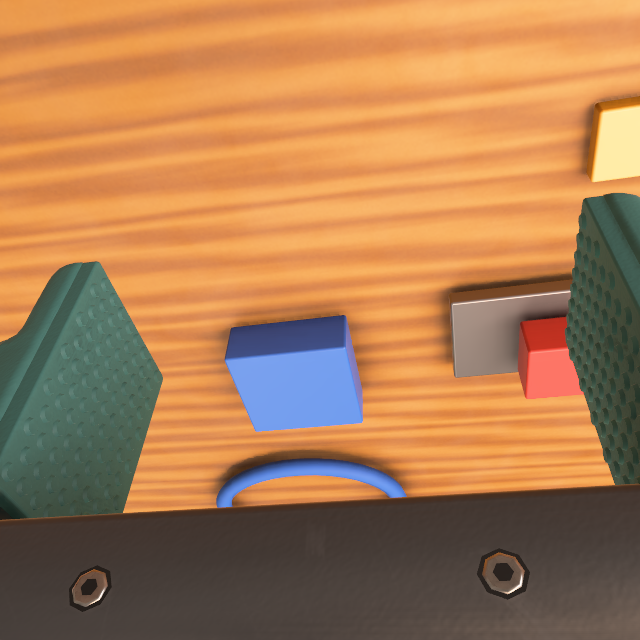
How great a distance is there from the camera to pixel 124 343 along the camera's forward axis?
0.437 ft

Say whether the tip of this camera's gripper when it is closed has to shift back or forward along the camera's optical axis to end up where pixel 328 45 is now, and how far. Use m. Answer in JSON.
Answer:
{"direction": "forward", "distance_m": 0.188}

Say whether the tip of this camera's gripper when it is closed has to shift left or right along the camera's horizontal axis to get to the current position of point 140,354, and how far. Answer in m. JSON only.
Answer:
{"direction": "left", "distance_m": 0.046}

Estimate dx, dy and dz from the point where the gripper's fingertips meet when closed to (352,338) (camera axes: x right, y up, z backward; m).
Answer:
(0.021, -0.018, -0.340)

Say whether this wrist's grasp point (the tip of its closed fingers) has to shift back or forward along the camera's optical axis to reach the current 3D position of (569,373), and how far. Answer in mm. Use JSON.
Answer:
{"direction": "forward", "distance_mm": 275}

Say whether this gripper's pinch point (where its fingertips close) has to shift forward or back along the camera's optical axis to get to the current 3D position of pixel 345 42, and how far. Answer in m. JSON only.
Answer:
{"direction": "forward", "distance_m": 0.187}

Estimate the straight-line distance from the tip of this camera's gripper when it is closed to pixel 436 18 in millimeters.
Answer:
238

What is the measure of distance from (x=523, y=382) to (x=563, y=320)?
52 millimetres

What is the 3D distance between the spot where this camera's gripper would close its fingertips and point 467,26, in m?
0.242

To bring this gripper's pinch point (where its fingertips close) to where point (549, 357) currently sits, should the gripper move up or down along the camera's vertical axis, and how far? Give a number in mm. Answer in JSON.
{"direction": "down", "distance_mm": 29}

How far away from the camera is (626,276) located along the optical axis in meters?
0.094

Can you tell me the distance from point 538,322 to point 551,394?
5.3 cm

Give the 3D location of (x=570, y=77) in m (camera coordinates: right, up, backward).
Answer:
(0.134, 0.130, -0.326)

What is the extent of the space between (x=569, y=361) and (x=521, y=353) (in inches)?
1.32

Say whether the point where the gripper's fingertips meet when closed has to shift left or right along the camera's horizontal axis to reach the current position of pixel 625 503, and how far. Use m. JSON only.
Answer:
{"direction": "right", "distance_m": 0.026}

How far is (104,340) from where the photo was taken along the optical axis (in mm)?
125

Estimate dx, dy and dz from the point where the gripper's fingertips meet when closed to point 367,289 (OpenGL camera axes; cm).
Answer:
(3.0, 1.8, -30.4)

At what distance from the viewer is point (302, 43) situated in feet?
1.048

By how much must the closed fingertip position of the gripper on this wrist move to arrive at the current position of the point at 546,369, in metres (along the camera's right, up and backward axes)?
(0.146, -0.037, -0.273)

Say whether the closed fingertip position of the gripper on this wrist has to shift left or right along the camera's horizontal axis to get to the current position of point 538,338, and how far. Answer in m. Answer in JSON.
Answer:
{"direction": "right", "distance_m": 0.140}
